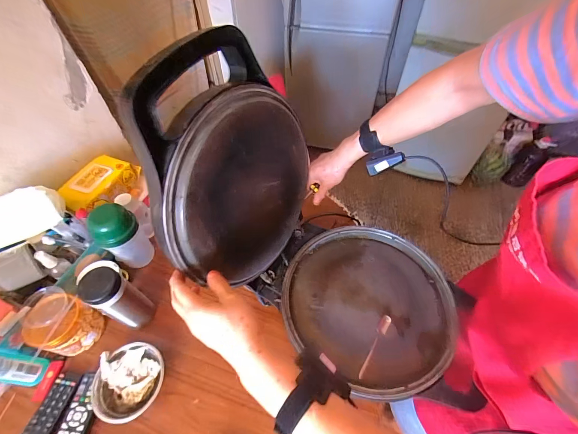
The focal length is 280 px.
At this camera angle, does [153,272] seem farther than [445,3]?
No

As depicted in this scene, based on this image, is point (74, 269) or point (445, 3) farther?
point (445, 3)

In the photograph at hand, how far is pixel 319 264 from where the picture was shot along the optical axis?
0.638m

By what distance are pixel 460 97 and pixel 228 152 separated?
13.48 inches

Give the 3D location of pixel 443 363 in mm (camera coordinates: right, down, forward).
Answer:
(270, 257, 496)

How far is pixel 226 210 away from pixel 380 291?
0.374m

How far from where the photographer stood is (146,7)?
41.72 inches

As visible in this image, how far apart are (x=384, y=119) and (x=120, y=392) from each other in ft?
2.233

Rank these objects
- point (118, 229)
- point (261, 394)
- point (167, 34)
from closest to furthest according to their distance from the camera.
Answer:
point (261, 394) < point (118, 229) < point (167, 34)

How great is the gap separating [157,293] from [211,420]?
11.48 inches

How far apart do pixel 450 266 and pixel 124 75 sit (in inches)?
67.01

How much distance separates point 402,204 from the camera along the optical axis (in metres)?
1.661

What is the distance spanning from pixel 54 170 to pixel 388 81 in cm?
196.0

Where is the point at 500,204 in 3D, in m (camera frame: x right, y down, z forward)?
(1.228, -0.071, 1.640)

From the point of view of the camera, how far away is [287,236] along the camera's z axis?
1.962 ft

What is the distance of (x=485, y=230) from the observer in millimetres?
1594

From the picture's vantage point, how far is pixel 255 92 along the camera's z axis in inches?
16.67

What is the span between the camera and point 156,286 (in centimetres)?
66.0

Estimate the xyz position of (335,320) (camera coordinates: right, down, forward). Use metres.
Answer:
(0.092, 0.206, 0.562)

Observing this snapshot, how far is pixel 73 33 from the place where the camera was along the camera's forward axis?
868 millimetres

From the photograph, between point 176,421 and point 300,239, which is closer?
point 176,421

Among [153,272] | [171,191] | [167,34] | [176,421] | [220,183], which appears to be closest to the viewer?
[171,191]

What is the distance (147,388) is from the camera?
0.524 metres
